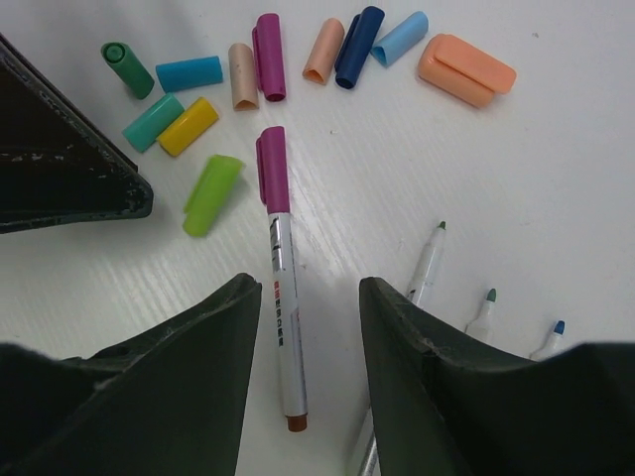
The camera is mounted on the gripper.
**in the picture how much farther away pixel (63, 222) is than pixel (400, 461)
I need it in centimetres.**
5.3 centimeters

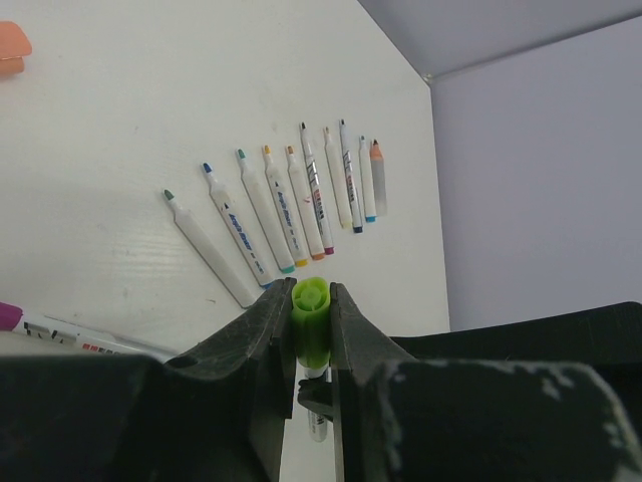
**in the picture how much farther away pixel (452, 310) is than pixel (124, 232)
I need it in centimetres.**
58.6 centimeters

